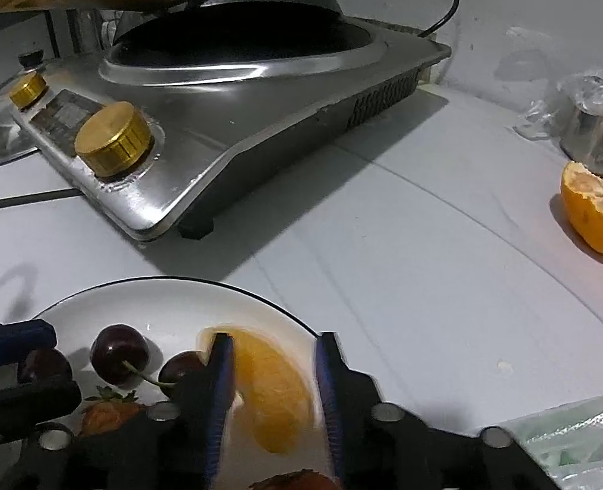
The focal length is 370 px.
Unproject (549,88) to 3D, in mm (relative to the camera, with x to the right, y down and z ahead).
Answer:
(349, -213, 386)

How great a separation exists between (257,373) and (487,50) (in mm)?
508

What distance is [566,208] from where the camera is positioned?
0.243 metres

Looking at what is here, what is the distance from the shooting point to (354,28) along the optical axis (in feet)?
1.108

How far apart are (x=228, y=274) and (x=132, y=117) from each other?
10.6cm

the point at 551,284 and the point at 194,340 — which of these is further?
the point at 551,284

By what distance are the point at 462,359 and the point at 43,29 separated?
1232 millimetres

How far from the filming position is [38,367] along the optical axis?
109 millimetres

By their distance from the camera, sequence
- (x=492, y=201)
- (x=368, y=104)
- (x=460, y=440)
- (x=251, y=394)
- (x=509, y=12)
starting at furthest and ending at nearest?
1. (x=509, y=12)
2. (x=368, y=104)
3. (x=492, y=201)
4. (x=251, y=394)
5. (x=460, y=440)

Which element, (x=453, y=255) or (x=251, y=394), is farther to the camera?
(x=453, y=255)

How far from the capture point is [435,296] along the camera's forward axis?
20.4 cm

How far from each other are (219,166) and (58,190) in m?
0.214

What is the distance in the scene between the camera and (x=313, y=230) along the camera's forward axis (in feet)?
0.795

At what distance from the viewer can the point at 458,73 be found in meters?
0.459

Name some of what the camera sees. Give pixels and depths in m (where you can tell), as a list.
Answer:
- orange segment (272, 395): 0.134 m
- steel cup (590, 125)

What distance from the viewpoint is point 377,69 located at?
0.254m

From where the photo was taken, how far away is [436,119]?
15.07 inches

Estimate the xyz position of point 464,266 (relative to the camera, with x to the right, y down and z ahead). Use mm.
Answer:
(107, 14, 222)
